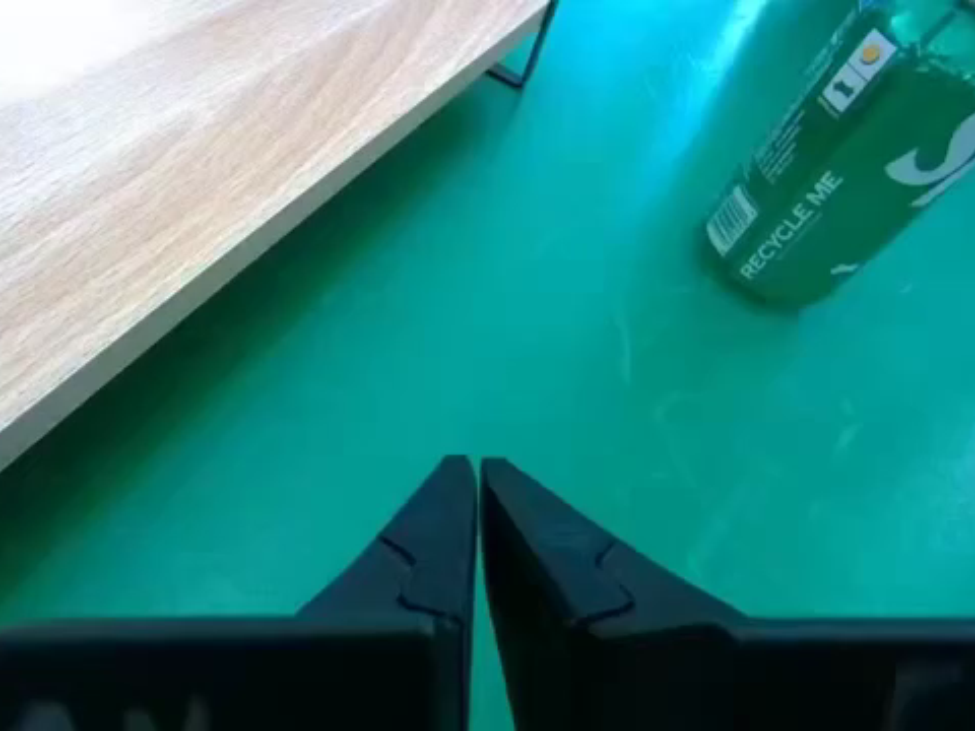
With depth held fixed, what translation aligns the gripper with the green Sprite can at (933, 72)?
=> Right by 14.7 cm / up by 7.3 cm
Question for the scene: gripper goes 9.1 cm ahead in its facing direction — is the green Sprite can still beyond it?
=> Yes
